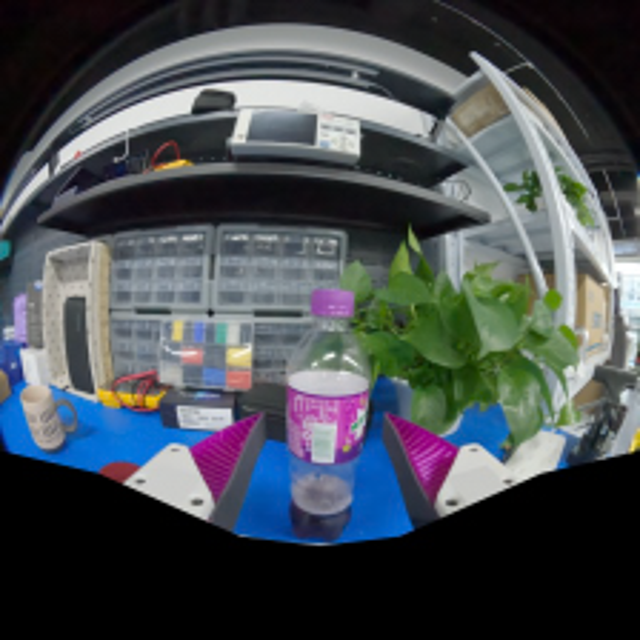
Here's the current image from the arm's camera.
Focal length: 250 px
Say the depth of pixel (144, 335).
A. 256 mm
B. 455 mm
B
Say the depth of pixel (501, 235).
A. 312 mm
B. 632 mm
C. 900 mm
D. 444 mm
B
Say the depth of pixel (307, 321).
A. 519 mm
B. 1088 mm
A
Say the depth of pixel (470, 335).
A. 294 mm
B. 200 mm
B
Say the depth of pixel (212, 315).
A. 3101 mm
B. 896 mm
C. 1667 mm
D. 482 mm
D
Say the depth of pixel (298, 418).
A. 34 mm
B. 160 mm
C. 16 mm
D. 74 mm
B
